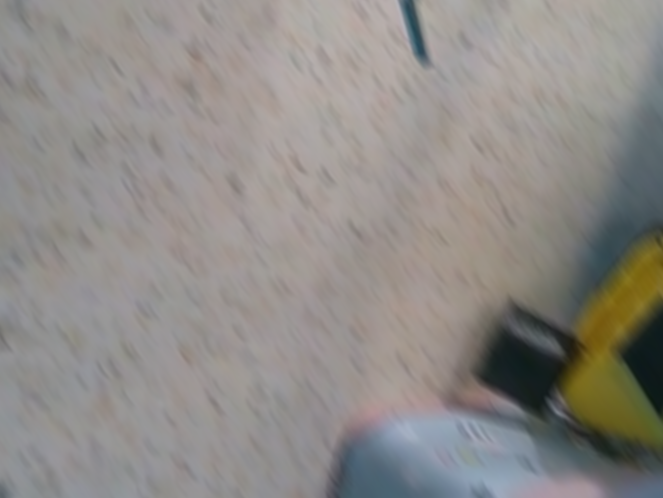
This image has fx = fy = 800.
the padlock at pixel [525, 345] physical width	29mm.
